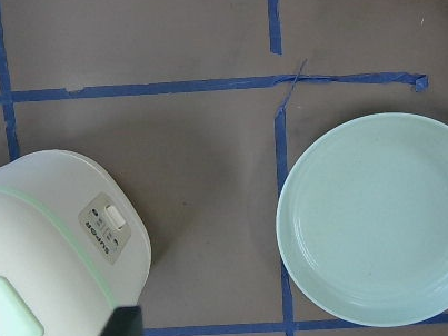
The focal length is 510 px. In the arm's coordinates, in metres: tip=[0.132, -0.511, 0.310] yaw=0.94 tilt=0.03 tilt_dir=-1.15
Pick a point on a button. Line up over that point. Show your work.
Button: pixel (116, 217)
Spot straight below the gripper: (277, 150)
Offset right in the picture ≈ -0.129 m
Offset up in the picture ≈ -0.039 m
Picture right, in the arm's axes = (cos(yaw), sin(yaw)) = (cos(0.94), sin(0.94)) = (0.590, 0.808)
Picture up, in the arm's axes = (-sin(yaw), cos(yaw)) = (-0.808, 0.590)
Move = offset right × picture right + offset up × picture up = -0.129 × (0.590, 0.808) + (-0.039) × (-0.808, 0.590) = (-0.045, -0.127) m
Target = tip + move = (0.132, -0.511) + (-0.045, -0.127) = (0.087, -0.638) m
Distance to move = √((-0.045)² + (-0.127)²) = 0.135 m
Lined up already (within 0.02 m)? 0.135 ≥ 0.02, so no
